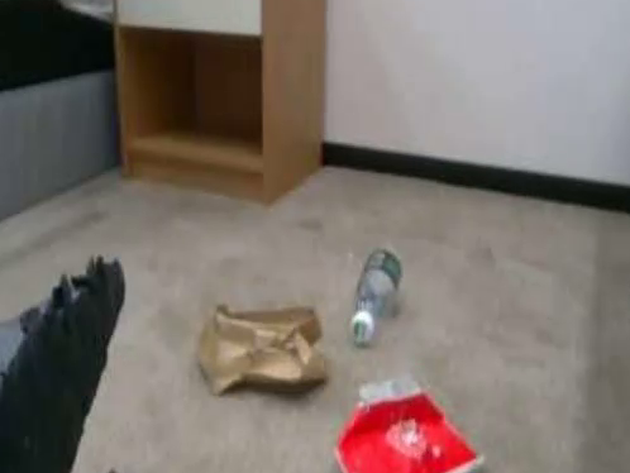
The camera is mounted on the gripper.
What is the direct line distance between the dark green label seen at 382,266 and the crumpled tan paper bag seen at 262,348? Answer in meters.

My estimate is 0.25 m.

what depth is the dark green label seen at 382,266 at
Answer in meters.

The dark green label seen at 382,266 sits about 0.95 m away.

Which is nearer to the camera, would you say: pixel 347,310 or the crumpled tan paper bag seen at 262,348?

The crumpled tan paper bag seen at 262,348, by the look of it.

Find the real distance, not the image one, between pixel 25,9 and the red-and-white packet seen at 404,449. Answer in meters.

About 1.11 m, straight-line.

